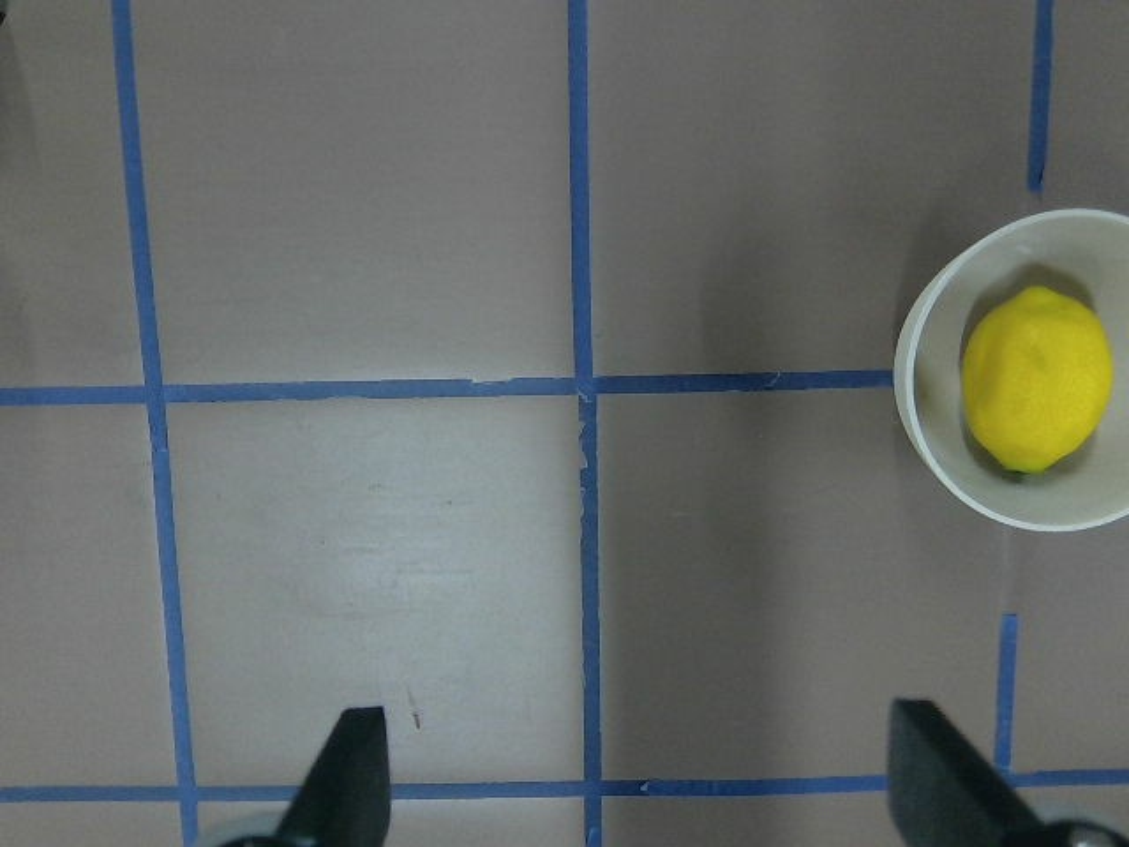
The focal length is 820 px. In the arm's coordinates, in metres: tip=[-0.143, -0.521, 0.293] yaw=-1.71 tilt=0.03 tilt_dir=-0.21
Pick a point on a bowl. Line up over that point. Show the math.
Bowl: pixel (1071, 251)
Where the gripper would land: (594, 482)
Gap right in the picture ≈ 0.244 m
Gap up in the picture ≈ 0.119 m
Picture right, in the arm's axes = (cos(yaw), sin(yaw)) = (cos(-1.71), sin(-1.71)) = (-0.139, -0.990)
Picture up, in the arm's axes = (-sin(yaw), cos(yaw)) = (0.990, -0.139)
Move = gap right × picture right + gap up × picture up = 0.244 × (-0.139, -0.990) + 0.119 × (0.990, -0.139) = (0.084, -0.258) m
New position = tip + move = (-0.143, -0.521) + (0.084, -0.258) = (-0.059, -0.779) m
Distance to move = √(0.084² + (-0.258)²) = 0.271 m
Lined up before moving (within 0.02 m)? 0.271 ≥ 0.02, so no
